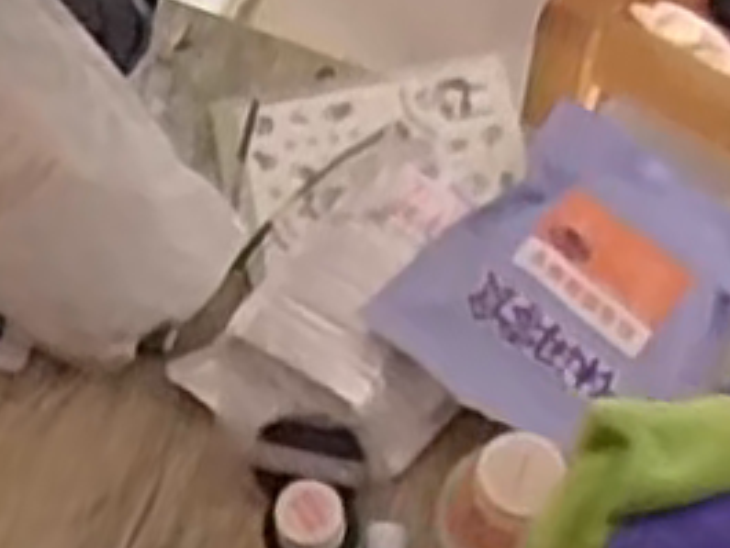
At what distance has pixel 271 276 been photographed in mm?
904

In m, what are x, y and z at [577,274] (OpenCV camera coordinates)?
(0.108, 0.000, 0.888)

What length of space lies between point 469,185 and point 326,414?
14.9cm

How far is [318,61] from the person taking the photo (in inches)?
39.84

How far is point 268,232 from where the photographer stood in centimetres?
94.8

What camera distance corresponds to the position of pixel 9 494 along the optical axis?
905mm

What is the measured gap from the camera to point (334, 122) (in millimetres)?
987

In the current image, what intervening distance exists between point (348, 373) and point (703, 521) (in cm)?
44.9

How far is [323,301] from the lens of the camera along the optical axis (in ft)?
2.925

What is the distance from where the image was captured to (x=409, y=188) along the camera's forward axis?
3.008 ft

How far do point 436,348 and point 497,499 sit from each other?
11.1 cm

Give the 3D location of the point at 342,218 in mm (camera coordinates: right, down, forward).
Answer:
(-11, -29, 909)

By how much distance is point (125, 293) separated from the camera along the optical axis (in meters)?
0.859

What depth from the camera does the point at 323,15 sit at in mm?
1877

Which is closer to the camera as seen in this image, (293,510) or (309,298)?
(293,510)

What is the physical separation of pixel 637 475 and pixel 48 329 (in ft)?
1.579

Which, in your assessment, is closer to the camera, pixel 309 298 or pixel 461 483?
pixel 461 483

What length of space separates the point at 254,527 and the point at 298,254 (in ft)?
0.483

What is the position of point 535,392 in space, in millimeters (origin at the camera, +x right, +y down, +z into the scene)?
(83, 58, 852)

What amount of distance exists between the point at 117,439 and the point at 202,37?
245mm
